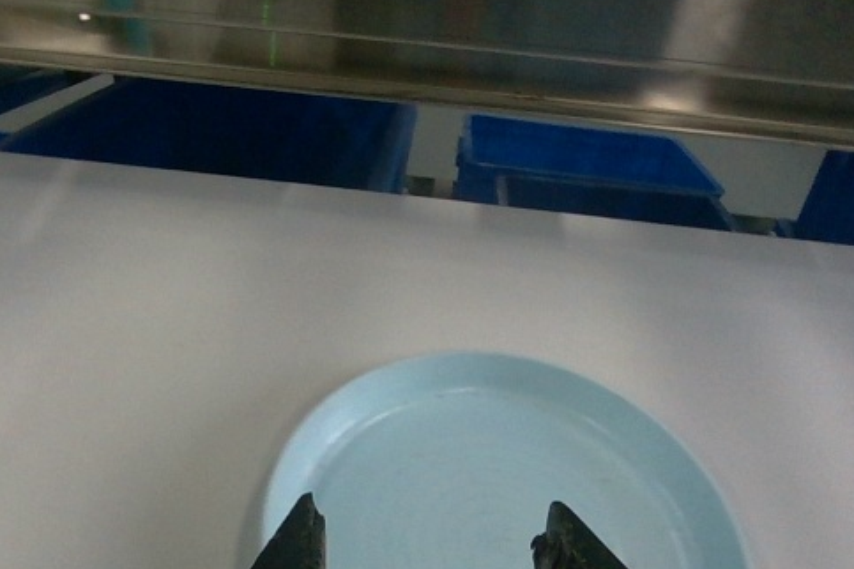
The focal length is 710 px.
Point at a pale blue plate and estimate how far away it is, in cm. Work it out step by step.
Location: (434, 460)
Opposite edges: (272, 479), (733, 524)
Size in pixels = √((733 - 272)² + (524 - 479)²) = 463 px
Actual size ≈ 18.5 cm
Depth = focal length × actual size / size in pixels = 710 × 18.5 / 463 = 28.4 cm
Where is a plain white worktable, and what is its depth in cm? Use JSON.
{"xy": [89, 354], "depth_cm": 35.0}
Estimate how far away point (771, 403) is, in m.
0.356
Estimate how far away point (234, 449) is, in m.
0.312
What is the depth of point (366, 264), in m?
0.417
